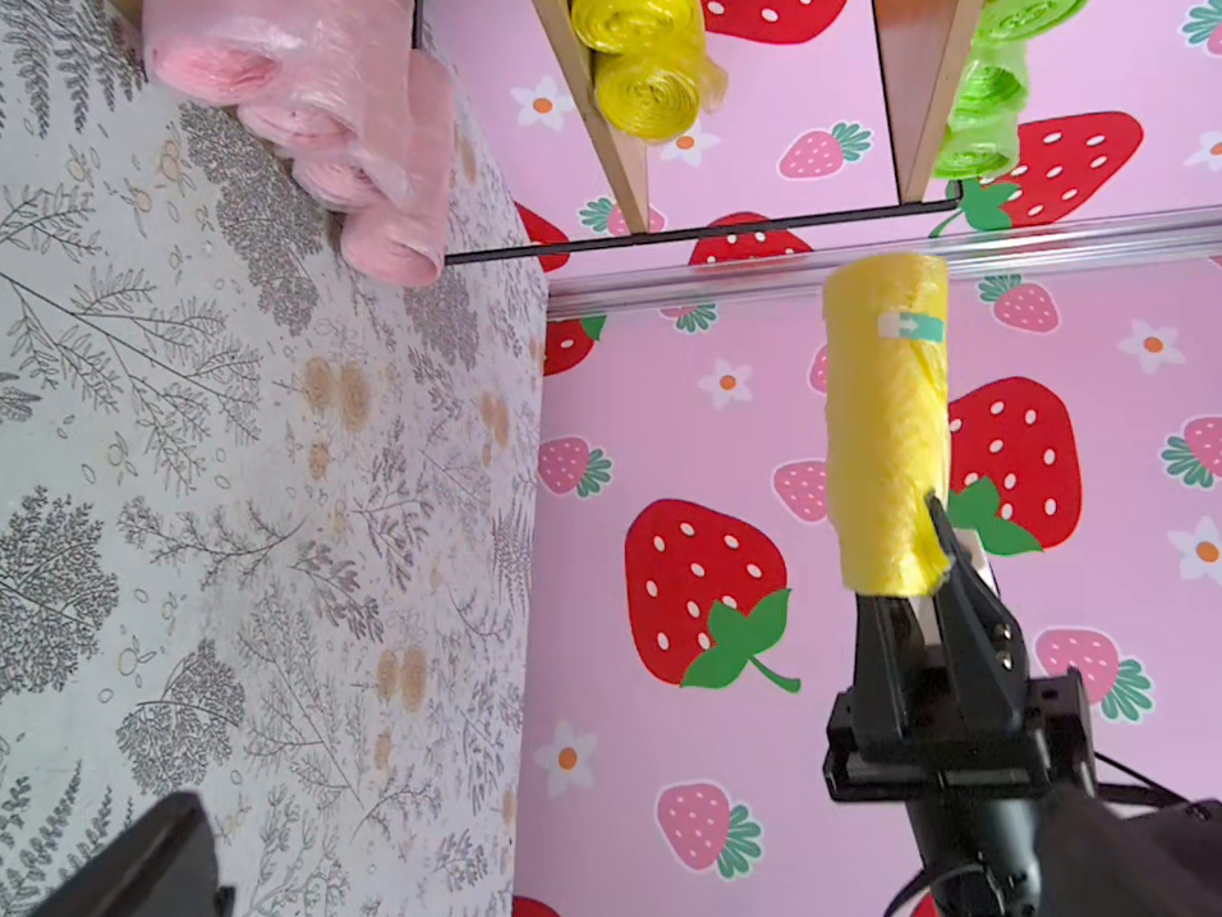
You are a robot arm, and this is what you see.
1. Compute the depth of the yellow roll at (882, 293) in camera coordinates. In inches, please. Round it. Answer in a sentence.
From the lens, the yellow roll at (882, 293) is about 14 in away.
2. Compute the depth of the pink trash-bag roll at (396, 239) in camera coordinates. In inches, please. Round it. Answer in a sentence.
From the lens, the pink trash-bag roll at (396, 239) is about 19 in away.
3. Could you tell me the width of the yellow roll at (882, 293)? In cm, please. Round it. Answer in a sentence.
Width-wise, the yellow roll at (882, 293) comes in at 5 cm.
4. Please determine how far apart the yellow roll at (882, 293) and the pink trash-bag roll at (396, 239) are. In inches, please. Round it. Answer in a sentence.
A straight line from the yellow roll at (882, 293) to the pink trash-bag roll at (396, 239) would be 11 in long.
